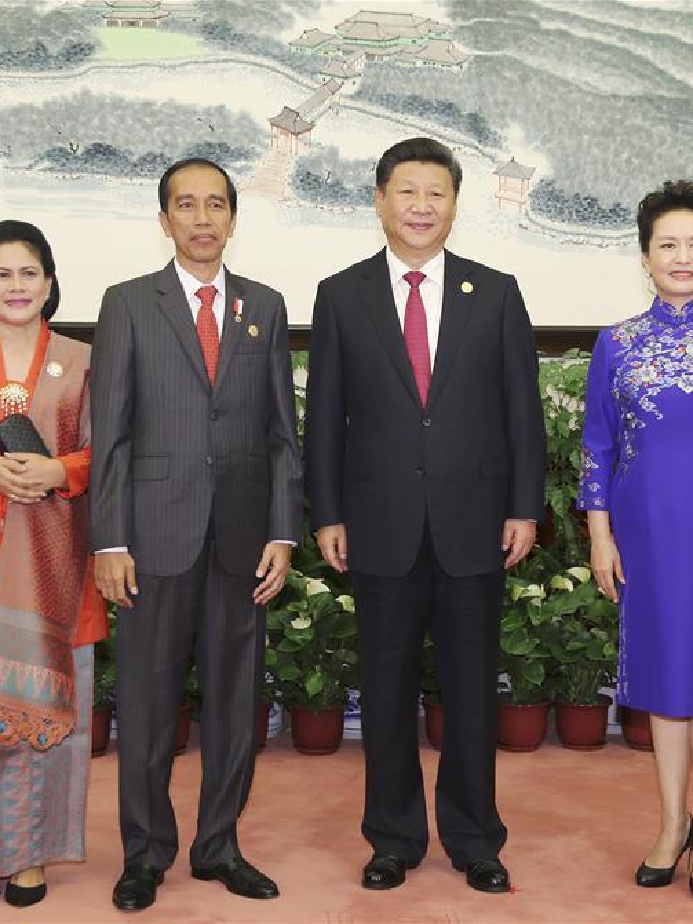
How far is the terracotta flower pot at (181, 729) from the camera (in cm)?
387.3
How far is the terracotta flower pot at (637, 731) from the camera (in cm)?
391.2
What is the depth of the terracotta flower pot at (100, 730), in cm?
383.4
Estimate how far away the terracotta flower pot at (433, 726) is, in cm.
395.9
